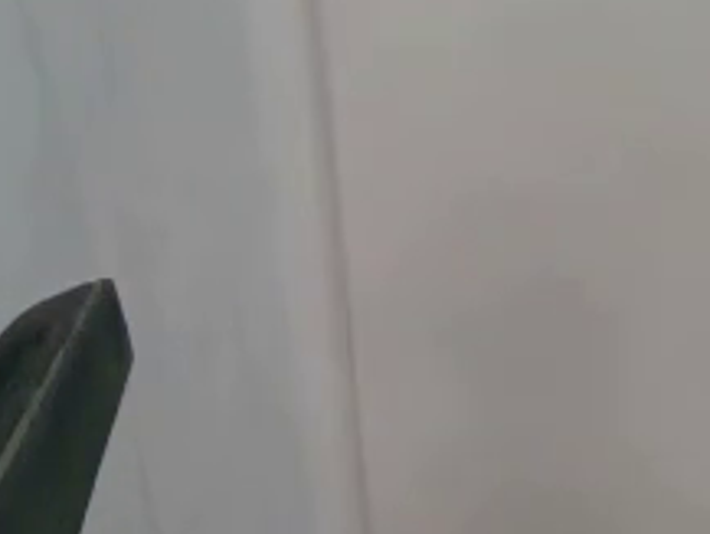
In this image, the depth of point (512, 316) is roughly 60 centimeters.
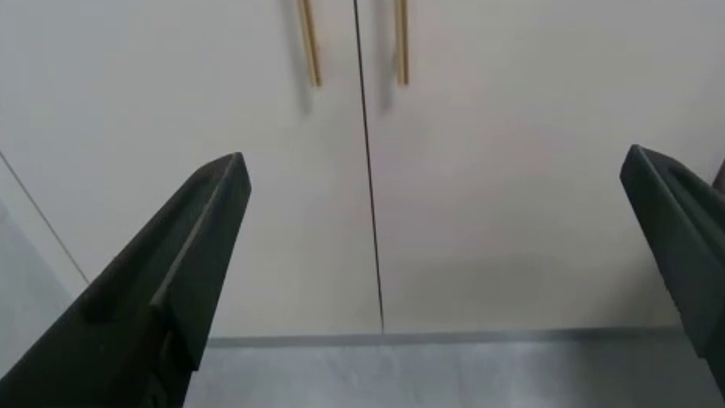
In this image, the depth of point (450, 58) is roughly 44 centimeters.
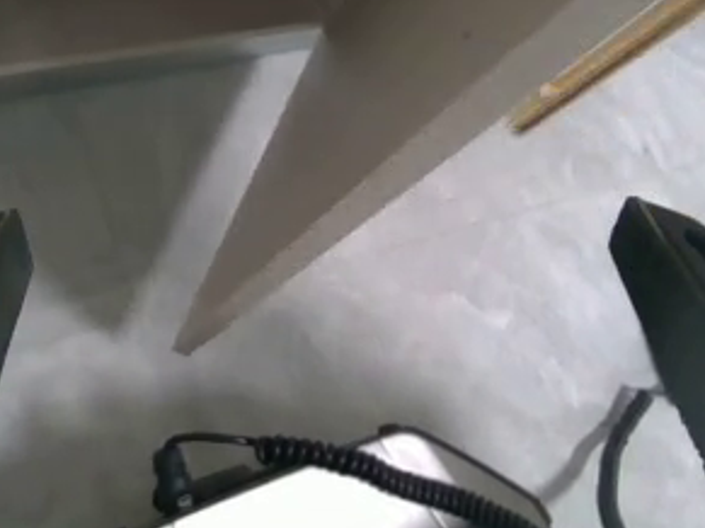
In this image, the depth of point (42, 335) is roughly 74 centimeters.
